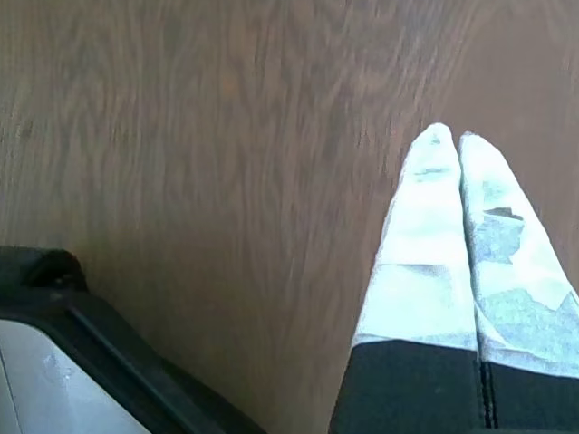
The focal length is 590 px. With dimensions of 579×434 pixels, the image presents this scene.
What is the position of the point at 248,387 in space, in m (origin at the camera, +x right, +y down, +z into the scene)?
(-0.038, 0.178, 0.644)

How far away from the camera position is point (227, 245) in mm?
633

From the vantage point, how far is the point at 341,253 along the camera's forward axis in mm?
615

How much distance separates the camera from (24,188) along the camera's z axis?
2.175ft

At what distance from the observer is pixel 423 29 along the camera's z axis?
0.578 metres

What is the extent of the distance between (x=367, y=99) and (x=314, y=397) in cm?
31.8

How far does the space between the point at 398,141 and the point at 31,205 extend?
38.6 cm

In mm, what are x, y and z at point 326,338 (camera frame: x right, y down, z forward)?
(42, 127, 626)

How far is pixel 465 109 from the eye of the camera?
0.579 m

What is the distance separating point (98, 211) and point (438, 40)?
0.394 m

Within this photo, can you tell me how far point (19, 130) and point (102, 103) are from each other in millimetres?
91

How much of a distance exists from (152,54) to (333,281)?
299mm

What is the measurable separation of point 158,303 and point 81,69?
0.834 ft

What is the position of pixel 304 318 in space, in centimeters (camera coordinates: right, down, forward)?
(2.0, 10.6, 62.8)

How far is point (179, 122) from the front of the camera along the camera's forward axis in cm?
63.0

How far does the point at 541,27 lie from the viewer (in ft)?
1.829

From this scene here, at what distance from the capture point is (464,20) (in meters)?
0.570

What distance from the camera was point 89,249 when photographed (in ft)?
2.158
